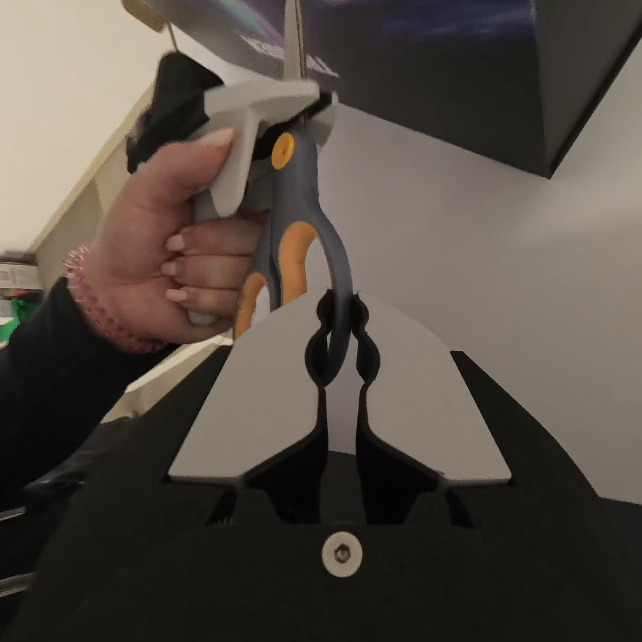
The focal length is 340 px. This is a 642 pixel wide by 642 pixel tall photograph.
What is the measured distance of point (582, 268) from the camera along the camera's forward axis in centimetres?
28.0

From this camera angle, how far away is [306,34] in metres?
0.27

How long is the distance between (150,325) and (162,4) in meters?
0.43

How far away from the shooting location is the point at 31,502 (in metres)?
0.28

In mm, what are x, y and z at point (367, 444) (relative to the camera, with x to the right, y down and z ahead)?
(10, 26, 71)

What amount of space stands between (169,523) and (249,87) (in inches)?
6.69

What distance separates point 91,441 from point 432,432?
436 millimetres

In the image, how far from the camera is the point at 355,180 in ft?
1.36

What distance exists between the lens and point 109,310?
0.22m

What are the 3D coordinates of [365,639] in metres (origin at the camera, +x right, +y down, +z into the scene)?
(0.006, 0.039, 0.041)

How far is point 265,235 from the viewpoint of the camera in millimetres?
176

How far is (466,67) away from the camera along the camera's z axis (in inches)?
7.50

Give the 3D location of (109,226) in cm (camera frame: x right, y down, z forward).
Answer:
(-11.5, -5.2, 19.8)

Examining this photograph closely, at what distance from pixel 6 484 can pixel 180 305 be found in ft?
0.66

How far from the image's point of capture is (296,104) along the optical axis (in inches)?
6.00

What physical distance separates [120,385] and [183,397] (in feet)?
0.72

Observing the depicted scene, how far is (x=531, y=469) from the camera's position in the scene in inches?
2.44
